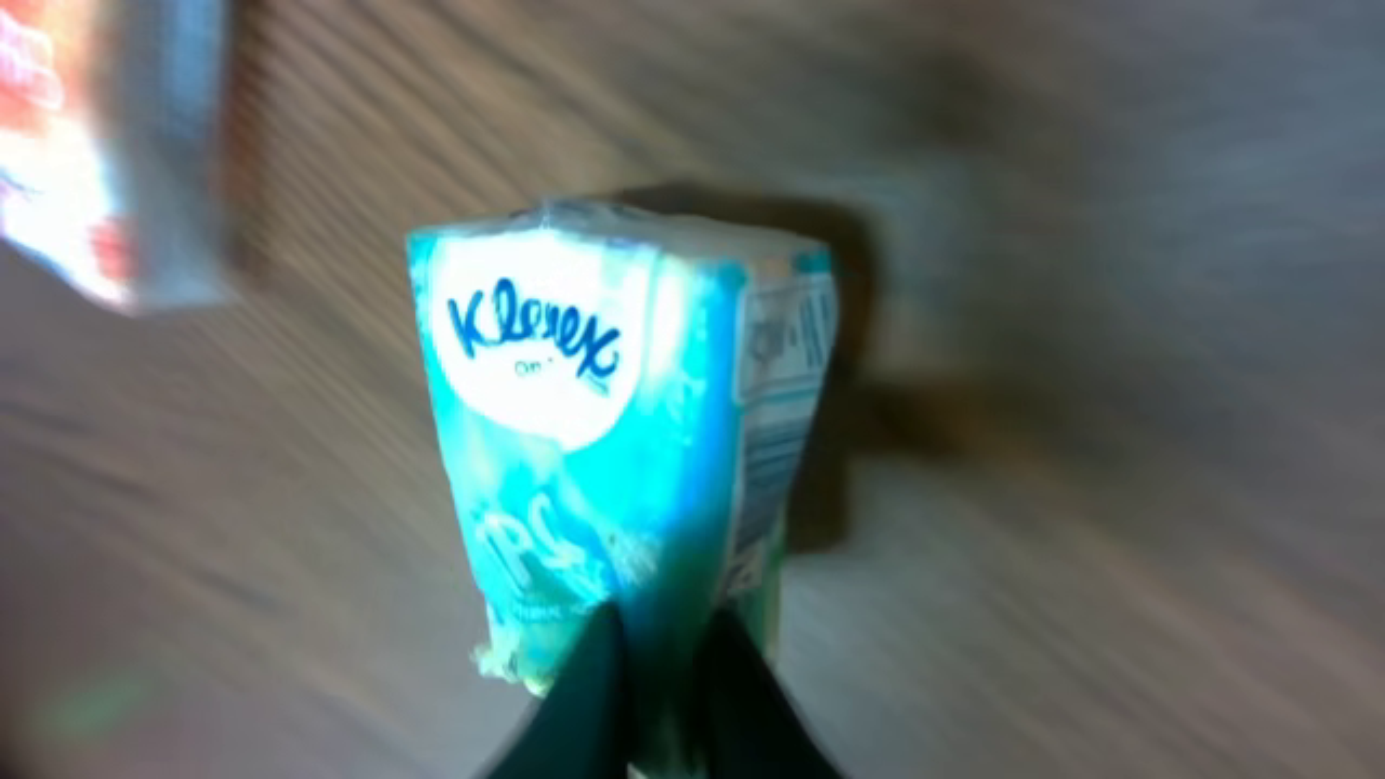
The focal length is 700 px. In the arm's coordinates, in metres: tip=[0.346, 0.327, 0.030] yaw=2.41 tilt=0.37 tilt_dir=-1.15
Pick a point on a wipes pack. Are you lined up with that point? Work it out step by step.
Wipes pack: at (628, 327)
Spot straight below the gripper: (684, 643)
Offset right in the image ≈ -0.005 m
Offset up in the image ≈ 0.044 m
Image right, in the arm's axes = (cos(yaw), sin(yaw)) = (cos(2.41), sin(2.41)) = (-0.744, 0.668)
Image up, in the arm's axes = (-sin(yaw), cos(yaw)) = (-0.668, -0.744)
Move = offset right × image right + offset up × image up = -0.005 × (-0.744, 0.668) + 0.044 × (-0.668, -0.744) = (-0.026, -0.036) m
New position = tip + move = (0.346, 0.327) + (-0.026, -0.036) = (0.320, 0.291) m
Distance to move = √((-0.026)² + (-0.036)²) = 0.044 m
Lined up (within 0.02 m)? 0.044 ≥ 0.02, so no
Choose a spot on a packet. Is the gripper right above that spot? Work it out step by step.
Packet: at (113, 63)
Spot straight below the gripper: (684, 643)
Offset right in the image ≈ -0.107 m
Offset up in the image ≈ 0.079 m
Image right, in the arm's axes = (cos(yaw), sin(yaw)) = (cos(2.41), sin(2.41)) = (-0.744, 0.668)
Image up, in the arm's axes = (-sin(yaw), cos(yaw)) = (-0.668, -0.744)
Move = offset right × image right + offset up × image up = -0.107 × (-0.744, 0.668) + 0.079 × (-0.668, -0.744) = (0.027, -0.130) m
New position = tip + move = (0.346, 0.327) + (0.027, -0.130) = (0.373, 0.197) m
Distance to move = √(0.027² + (-0.130)²) = 0.133 m
Lined up (within 0.02 m)? 0.133 ≥ 0.02, so no
